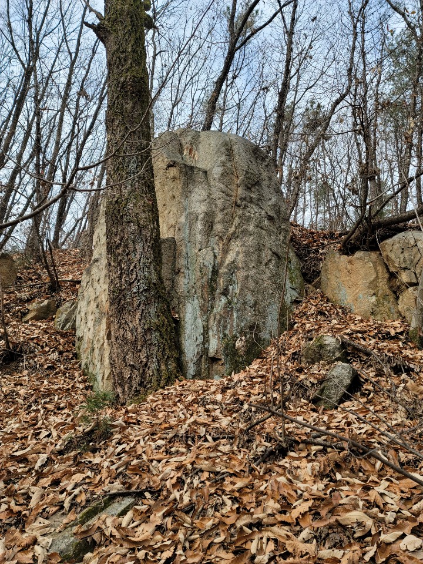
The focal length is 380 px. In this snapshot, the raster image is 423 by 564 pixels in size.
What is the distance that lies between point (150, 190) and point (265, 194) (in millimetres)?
2415

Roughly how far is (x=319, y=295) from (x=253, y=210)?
186cm

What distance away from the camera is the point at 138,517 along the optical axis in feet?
9.36

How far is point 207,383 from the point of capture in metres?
4.83

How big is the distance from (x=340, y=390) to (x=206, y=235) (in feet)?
10.6

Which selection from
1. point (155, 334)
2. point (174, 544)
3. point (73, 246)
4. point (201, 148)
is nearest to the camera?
point (174, 544)

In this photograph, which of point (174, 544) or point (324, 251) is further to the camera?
point (324, 251)

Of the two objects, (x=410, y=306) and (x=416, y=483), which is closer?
(x=416, y=483)

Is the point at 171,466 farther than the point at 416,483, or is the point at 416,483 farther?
the point at 171,466

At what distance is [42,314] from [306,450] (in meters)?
5.80

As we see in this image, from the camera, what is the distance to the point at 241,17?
43.2 ft

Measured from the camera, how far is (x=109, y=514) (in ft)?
9.55

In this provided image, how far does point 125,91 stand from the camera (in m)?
5.46

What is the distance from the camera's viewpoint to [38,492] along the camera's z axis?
323 cm

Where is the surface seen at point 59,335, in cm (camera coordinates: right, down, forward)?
(-272, 96, 677)

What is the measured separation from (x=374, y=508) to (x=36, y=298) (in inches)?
283

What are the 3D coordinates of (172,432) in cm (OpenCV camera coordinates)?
(-39, 148, 375)

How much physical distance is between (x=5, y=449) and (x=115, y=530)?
6.09 feet

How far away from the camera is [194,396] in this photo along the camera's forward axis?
4.41m

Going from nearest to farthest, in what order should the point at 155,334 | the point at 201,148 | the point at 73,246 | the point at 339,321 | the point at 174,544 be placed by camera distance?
the point at 174,544
the point at 155,334
the point at 339,321
the point at 201,148
the point at 73,246

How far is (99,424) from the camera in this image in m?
3.83

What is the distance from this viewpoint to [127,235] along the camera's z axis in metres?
5.02

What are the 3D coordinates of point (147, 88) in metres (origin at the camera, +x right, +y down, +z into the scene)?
(-0.95, -2.87, 5.62)
